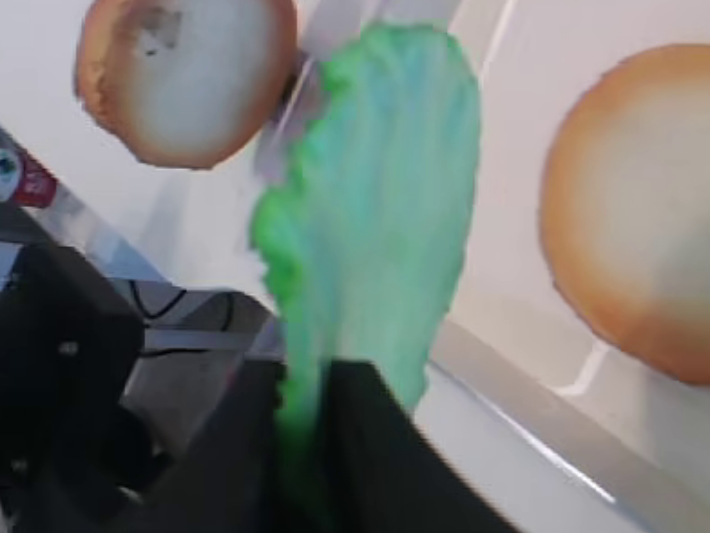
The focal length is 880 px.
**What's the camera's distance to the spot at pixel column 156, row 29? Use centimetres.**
32.4 centimetres

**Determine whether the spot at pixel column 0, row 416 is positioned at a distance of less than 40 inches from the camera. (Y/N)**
Y

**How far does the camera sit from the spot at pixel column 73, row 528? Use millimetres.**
449 millimetres

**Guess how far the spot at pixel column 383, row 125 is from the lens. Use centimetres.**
13.3 centimetres

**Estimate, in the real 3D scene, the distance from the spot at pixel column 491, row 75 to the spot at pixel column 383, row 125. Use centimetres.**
20.7 centimetres

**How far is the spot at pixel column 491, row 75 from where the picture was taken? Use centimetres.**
32.8 centimetres

